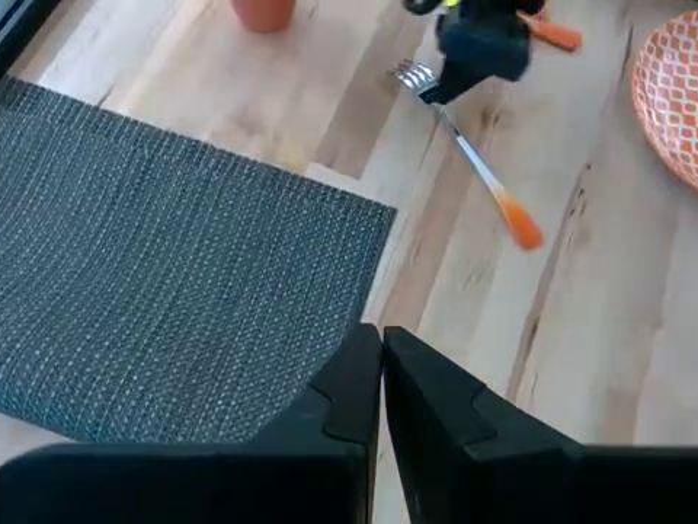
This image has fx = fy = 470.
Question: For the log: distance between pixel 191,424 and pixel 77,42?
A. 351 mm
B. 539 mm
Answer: A. 351 mm

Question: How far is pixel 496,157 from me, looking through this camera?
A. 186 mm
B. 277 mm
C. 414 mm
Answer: C. 414 mm

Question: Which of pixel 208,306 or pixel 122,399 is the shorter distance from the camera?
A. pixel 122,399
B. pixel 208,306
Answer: A. pixel 122,399

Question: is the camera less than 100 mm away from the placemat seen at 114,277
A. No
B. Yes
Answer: A. No

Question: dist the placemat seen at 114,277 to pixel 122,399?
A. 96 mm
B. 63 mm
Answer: A. 96 mm

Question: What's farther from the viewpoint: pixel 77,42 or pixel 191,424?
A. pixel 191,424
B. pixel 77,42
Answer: B. pixel 77,42

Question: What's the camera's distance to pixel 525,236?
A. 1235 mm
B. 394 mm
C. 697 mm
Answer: B. 394 mm

